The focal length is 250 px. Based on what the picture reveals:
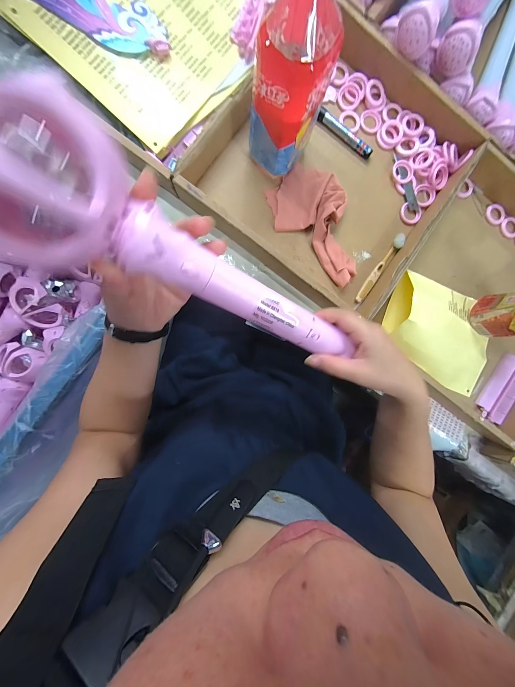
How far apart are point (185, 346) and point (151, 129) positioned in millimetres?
336

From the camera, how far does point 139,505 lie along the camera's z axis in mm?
197

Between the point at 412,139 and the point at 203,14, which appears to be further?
the point at 412,139

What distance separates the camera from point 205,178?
405mm

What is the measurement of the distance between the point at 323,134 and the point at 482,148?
25.6 cm

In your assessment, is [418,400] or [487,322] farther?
[487,322]

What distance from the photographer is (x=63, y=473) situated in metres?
0.259

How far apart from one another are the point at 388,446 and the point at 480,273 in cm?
37.7

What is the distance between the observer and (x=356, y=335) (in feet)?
0.875

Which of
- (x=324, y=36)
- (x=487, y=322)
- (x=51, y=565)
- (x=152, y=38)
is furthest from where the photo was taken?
(x=487, y=322)

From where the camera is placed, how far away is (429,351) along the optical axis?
0.419m

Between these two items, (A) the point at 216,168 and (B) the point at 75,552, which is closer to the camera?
(B) the point at 75,552

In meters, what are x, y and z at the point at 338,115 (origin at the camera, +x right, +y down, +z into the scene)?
(0.138, -0.385, 0.425)

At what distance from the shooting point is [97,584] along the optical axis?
155 millimetres

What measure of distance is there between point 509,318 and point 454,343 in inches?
3.14

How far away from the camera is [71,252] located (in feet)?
0.511

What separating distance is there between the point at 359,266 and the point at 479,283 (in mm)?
238

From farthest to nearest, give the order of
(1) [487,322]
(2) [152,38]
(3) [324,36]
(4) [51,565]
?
1. (1) [487,322]
2. (2) [152,38]
3. (3) [324,36]
4. (4) [51,565]

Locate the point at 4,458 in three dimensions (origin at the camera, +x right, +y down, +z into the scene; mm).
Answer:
(-358, 164, 367)

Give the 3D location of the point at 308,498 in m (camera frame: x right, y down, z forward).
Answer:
(0.053, 0.158, 0.252)

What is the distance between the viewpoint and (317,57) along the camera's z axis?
0.258m

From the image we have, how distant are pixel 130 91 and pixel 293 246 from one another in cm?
29.8

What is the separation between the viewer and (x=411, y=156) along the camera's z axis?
0.426 meters
